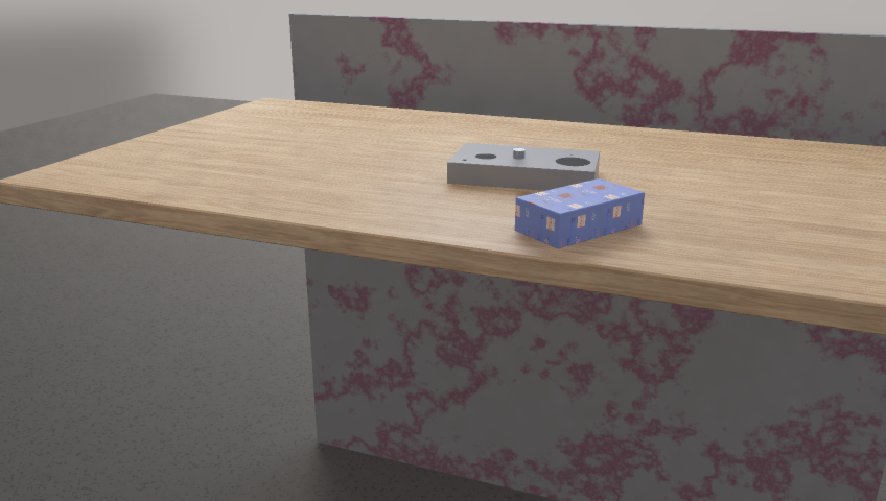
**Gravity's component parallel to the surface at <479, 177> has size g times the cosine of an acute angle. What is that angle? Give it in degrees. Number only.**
0

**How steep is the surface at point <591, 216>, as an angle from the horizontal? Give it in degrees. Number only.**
90

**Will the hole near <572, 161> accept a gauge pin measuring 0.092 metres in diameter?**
no

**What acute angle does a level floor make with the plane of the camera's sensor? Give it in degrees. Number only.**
69

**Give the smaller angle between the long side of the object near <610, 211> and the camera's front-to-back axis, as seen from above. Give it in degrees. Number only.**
54

